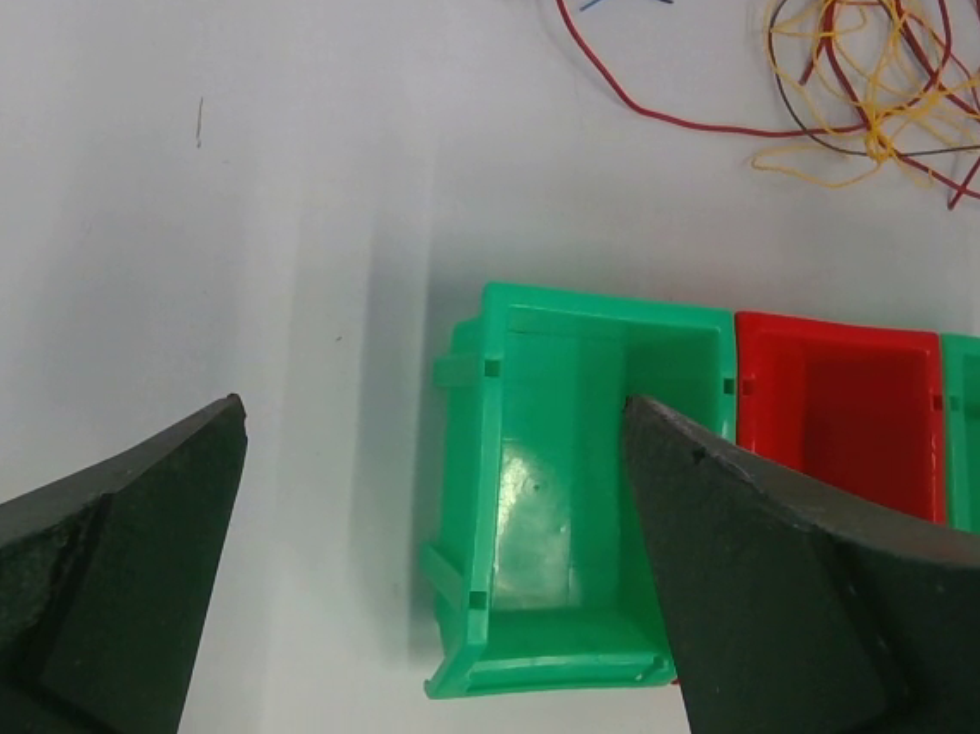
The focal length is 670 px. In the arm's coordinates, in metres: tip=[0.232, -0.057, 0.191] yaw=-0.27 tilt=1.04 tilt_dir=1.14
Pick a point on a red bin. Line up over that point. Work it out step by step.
Red bin: at (839, 399)
Going straight down, the gripper lands at: (337, 412)
Offset right in the picture ~ 0.275 m
Offset up in the picture ~ 0.004 m
Picture right, in the arm's axes = (cos(yaw), sin(yaw)) = (cos(-0.27), sin(-0.27)) = (0.964, -0.267)
Picture up, in the arm's axes = (-sin(yaw), cos(yaw)) = (0.267, 0.964)
Move = offset right * picture right + offset up * picture up = 0.275 * (0.964, -0.267) + 0.004 * (0.267, 0.964) = (0.266, -0.070) m
Target = tip + move = (0.232, -0.057) + (0.266, -0.070) = (0.498, -0.127) m
Distance to move = sqrt(0.266**2 + (-0.070)**2) = 0.275 m
Lined up before moving (within 0.02 m)? 0.275 >= 0.02, so no
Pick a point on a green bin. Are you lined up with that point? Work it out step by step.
Green bin: at (539, 569)
Going straight down, the gripper lands at: (337, 412)
Offset right in the picture ~ 0.104 m
Offset up in the picture ~ -0.081 m
Picture right, in the arm's axes = (cos(yaw), sin(yaw)) = (cos(-0.27), sin(-0.27)) = (0.964, -0.267)
Picture up, in the arm's axes = (-sin(yaw), cos(yaw)) = (0.267, 0.964)
Move = offset right * picture right + offset up * picture up = 0.104 * (0.964, -0.267) + (-0.081) * (0.267, 0.964) = (0.079, -0.106) m
Target = tip + move = (0.232, -0.057) + (0.079, -0.106) = (0.311, -0.163) m
Distance to move = sqrt(0.079**2 + (-0.106)**2) = 0.132 m
Lined up (within 0.02 m)? 0.132 >= 0.02, so no
